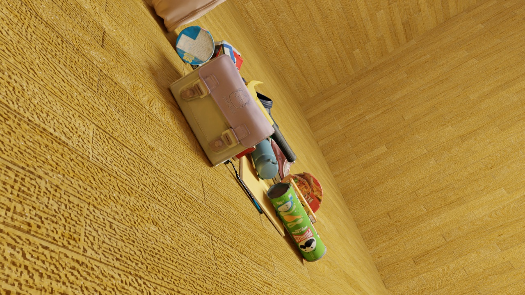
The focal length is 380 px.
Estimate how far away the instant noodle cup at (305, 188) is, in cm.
115.6
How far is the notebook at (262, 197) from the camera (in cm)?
100.1
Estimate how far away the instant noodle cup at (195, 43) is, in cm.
100.8
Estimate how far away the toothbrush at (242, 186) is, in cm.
88.9
